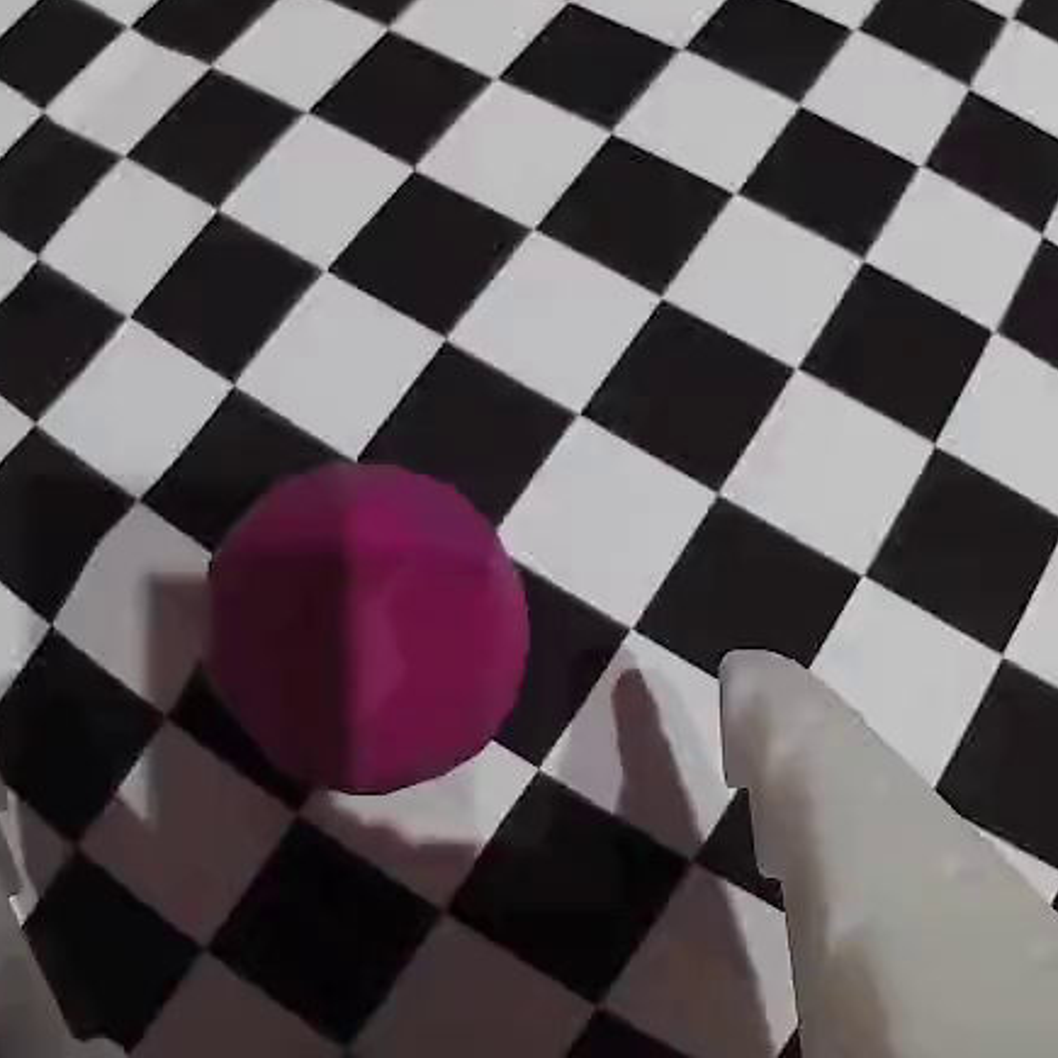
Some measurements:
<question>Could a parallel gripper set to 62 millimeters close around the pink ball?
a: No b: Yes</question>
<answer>b</answer>
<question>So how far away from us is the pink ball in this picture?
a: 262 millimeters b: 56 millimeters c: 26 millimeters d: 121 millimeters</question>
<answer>d</answer>
